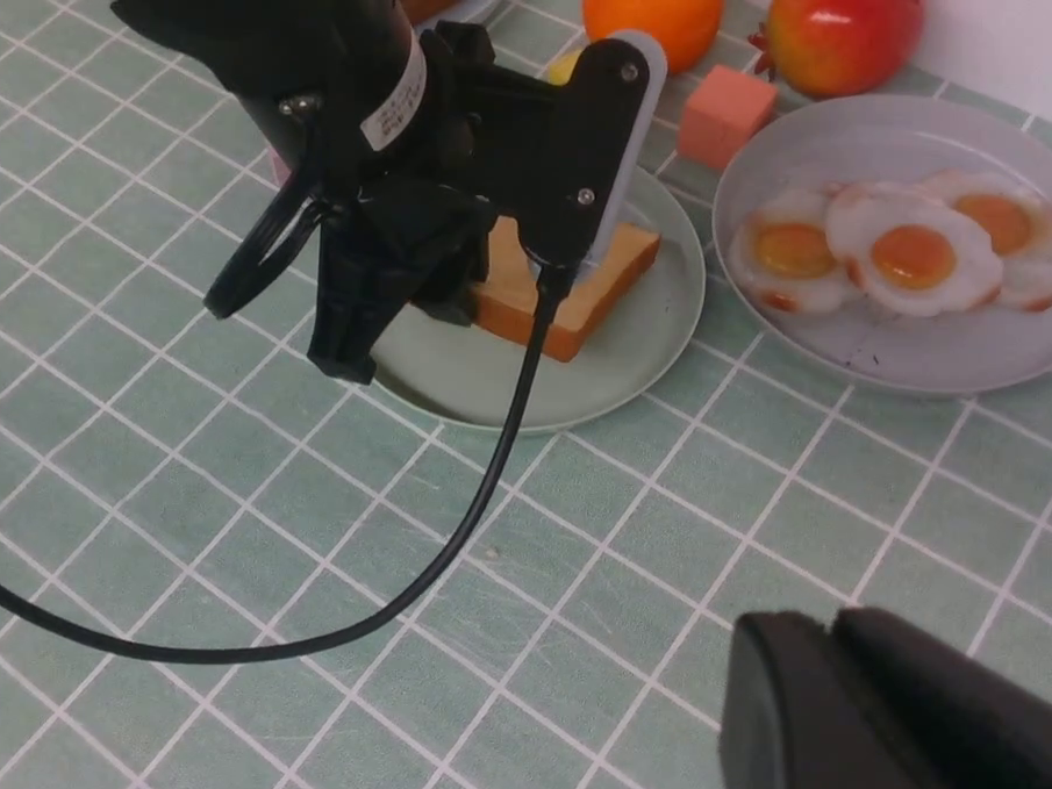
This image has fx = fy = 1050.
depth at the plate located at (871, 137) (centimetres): 56.1
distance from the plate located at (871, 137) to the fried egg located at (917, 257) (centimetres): 9.0
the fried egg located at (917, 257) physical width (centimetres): 8.9
